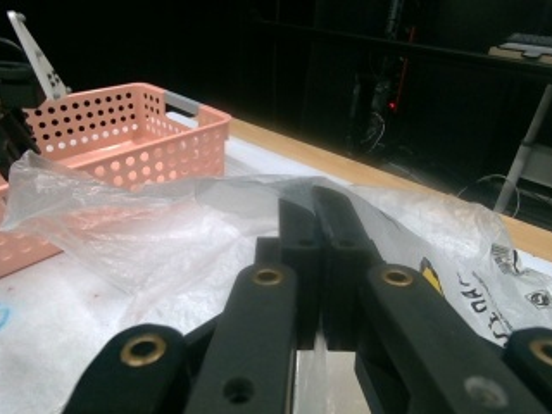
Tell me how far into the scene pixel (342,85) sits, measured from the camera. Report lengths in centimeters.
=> 165.2 cm
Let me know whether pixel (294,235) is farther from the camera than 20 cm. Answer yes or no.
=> no
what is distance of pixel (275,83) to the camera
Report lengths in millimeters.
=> 1555 mm
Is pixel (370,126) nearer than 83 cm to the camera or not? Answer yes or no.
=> no
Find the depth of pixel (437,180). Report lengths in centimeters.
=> 184.5 cm
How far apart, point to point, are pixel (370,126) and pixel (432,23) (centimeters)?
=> 55.9 cm
